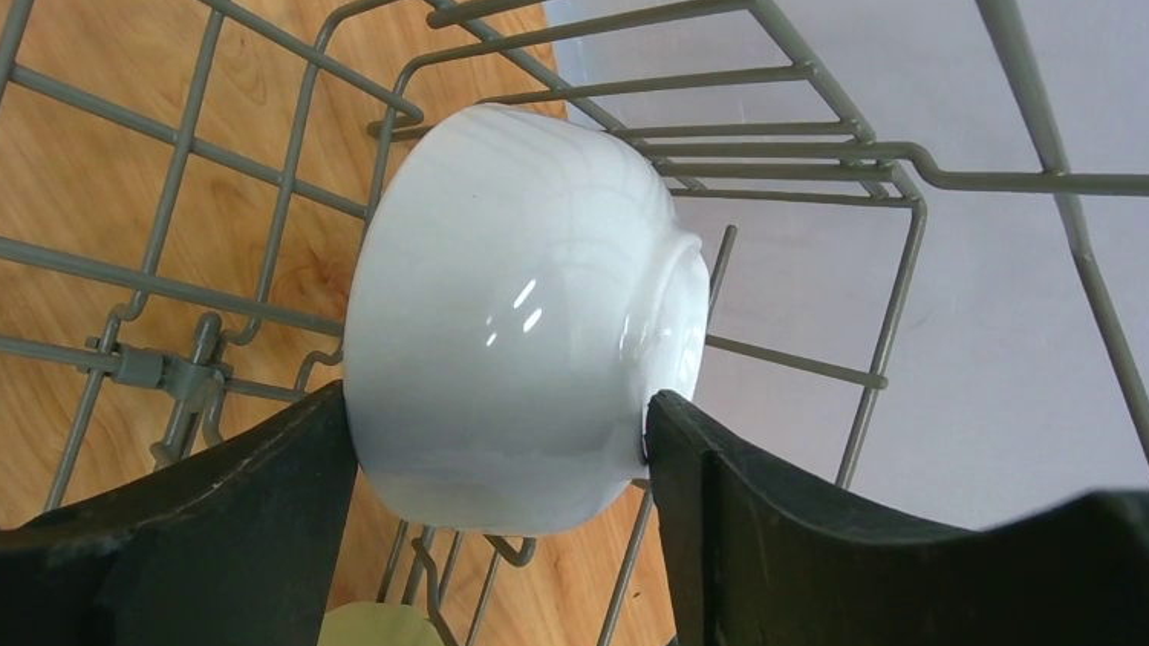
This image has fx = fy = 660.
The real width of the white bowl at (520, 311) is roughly 0.08 m.
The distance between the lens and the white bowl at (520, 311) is 0.12 m.
